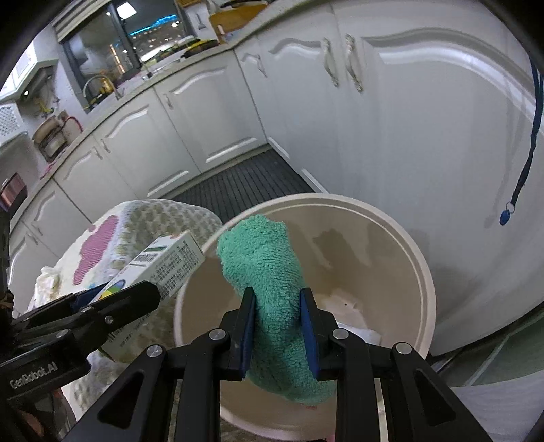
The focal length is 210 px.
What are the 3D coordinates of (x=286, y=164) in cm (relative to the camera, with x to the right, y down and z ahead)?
(7.1, -42.2, 110.1)

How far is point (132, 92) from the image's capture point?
0.708m

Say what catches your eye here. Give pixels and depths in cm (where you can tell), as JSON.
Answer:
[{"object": "green fluffy cloth", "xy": [261, 251], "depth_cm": 12.4}, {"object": "blue lanyard", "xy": [523, 170]}, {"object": "box", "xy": [170, 258], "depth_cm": 13.0}]

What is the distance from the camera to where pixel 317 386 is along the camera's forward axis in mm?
97

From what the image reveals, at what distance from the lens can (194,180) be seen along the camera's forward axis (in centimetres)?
125.9

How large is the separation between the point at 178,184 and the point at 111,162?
490mm

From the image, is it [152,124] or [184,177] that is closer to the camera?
[152,124]

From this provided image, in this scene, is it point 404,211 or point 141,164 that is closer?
point 404,211

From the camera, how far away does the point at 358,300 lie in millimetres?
356

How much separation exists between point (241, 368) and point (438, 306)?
1.393 feet

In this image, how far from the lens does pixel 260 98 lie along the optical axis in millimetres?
867

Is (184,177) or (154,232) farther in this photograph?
(184,177)

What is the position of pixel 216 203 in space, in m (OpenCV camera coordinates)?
(-0.308, -0.204, 1.091)

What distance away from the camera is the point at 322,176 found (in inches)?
27.01

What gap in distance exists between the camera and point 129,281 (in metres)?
0.109

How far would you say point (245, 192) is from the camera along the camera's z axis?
1067 mm

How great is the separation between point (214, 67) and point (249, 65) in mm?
252

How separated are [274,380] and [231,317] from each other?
0.144 feet
